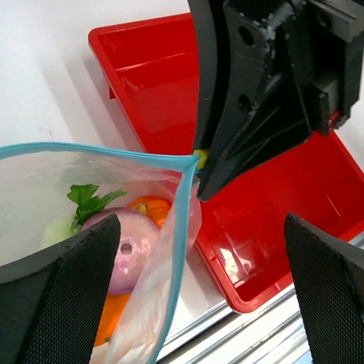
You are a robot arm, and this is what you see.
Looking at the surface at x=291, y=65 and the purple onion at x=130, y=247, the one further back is the purple onion at x=130, y=247.
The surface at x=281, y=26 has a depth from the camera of 4.1 inches.
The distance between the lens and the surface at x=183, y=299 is 15.2 inches.
